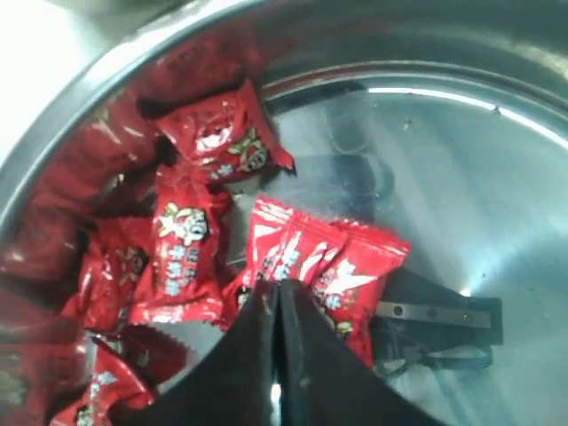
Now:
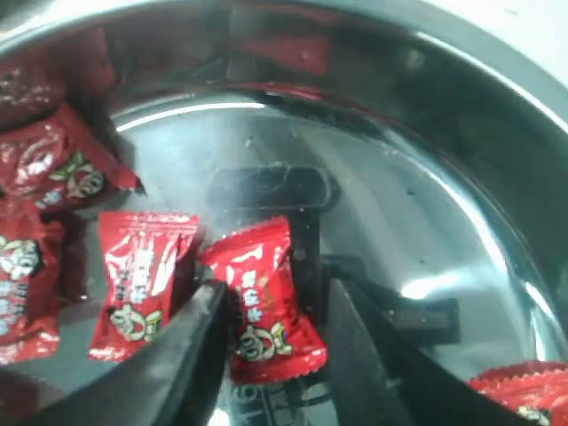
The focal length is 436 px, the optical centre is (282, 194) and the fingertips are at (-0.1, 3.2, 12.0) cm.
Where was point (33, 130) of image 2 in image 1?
[210, 103]
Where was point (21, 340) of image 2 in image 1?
[188, 302]
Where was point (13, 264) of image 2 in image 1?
[186, 231]
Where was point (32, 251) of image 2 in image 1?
[201, 220]
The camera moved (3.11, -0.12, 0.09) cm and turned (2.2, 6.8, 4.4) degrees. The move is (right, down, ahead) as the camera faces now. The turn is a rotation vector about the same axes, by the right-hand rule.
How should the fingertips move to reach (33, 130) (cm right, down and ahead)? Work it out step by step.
Match in image 1: (210, 103)
Lens distortion: small
With the camera's turn undone = (210, 103) rotated by (-2.2, -6.8, -4.4) degrees = (150, 126)
Shift in x = 150 - 33 = 117 px
Pixels from centre = 150 - 282 = -132 px
Depth = (focal length * move right - pixels from centre * move ahead) / shift = (436 * 3.11 - (-132) * 0.09) / 117 = (1355.96 - (-11.88)) / 117 = 1367.84 / 117 = 11.7 cm
Right of the camera = (x - centre x) * depth / focal length = (33 - 282) * 11.7 / 436 = -6.7 cm
Down from the camera = (y - centre y) * depth / focal length = (130 - 194) * 11.7 / 436 = -1.7 cm
Offset = (right, down, depth) - fingertips = (-6.7, -1.7, 11.7) - (-0.1, 3.2, 12.0) = (-6.6, -4.9, -0.3) cm
Would closing now pinch that exact spot? no
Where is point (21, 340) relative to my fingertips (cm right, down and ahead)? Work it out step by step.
Match in image 1: (188, 302)
Lens distortion: small
With the camera's turn undone = (188, 302) rotated by (-2.2, -6.8, -4.4) degrees = (141, 333)
Shift in x = 141 - 21 = 120 px
Pixels from centre = 141 - 282 = -141 px
Depth = (focal length * move right - pixels from centre * move ahead) / shift = (436 * 3.11 - (-141) * 0.09) / 120 = (1355.96 - (-12.69)) / 120 = 1368.65 / 120 = 11.4 cm
Right of the camera = (x - centre x) * depth / focal length = (21 - 282) * 11.4 / 436 = -6.8 cm
Down from the camera = (y - centre y) * depth / focal length = (340 - 194) * 11.4 / 436 = 3.8 cm
Offset = (right, down, depth) - fingertips = (-6.8, 3.8, 11.4) - (-0.1, 3.2, 12.0) = (-6.7, 0.6, -0.6) cm
Would closing now pinch that exact spot? no
